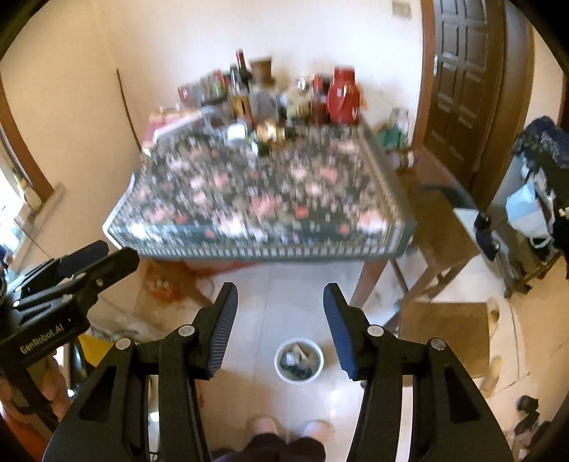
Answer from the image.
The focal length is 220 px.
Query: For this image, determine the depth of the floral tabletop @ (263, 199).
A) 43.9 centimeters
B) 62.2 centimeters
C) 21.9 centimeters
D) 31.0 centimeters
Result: A)
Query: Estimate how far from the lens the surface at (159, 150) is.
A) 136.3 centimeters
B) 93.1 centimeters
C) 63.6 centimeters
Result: C)
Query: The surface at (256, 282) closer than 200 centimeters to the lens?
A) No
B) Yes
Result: B)
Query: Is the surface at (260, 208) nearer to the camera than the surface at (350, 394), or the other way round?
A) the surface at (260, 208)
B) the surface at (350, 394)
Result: A)
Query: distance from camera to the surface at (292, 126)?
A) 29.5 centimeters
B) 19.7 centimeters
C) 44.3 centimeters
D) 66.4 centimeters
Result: D)
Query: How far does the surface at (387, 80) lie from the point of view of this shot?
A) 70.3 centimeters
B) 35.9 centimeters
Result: A)
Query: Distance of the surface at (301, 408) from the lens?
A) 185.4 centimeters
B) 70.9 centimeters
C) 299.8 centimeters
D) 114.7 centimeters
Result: B)
